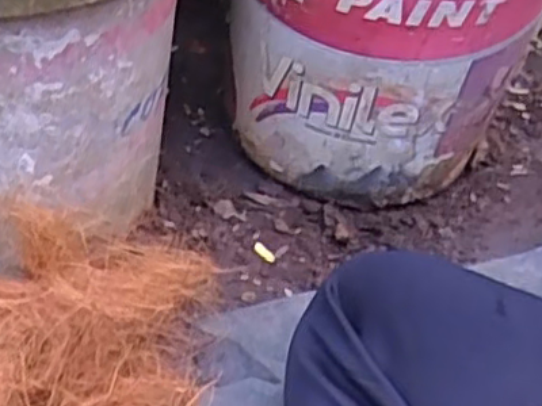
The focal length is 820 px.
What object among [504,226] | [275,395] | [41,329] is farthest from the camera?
[504,226]

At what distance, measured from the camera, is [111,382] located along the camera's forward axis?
0.550 meters

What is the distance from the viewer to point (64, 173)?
59.9cm

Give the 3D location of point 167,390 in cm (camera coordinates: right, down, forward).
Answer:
(-7.2, 12.5, 55.4)

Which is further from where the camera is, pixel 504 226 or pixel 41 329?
pixel 504 226

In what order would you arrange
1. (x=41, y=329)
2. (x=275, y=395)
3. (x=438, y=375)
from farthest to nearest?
(x=275, y=395), (x=41, y=329), (x=438, y=375)

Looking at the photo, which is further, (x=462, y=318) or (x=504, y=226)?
(x=504, y=226)

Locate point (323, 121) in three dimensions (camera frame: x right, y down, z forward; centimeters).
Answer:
(4.3, -7.4, 74.6)

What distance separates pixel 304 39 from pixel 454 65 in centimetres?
12.3

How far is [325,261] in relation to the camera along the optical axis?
0.773 metres

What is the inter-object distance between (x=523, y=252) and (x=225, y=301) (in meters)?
0.279

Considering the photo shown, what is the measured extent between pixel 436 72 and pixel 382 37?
0.195 feet

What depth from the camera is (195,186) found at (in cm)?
82.2

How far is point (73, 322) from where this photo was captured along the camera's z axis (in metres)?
0.570

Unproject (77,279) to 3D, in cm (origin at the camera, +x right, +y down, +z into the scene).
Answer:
(-14.9, 5.9, 61.7)

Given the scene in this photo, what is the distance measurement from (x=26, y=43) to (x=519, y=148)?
1.946ft

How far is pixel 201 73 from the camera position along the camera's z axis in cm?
95.2

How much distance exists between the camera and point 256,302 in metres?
0.732

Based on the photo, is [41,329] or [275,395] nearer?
[41,329]

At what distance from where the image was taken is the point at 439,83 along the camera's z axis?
0.704 meters

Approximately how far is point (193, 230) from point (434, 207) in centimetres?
24.2

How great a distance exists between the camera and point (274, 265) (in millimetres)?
763

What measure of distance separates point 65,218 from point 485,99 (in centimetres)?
39.1
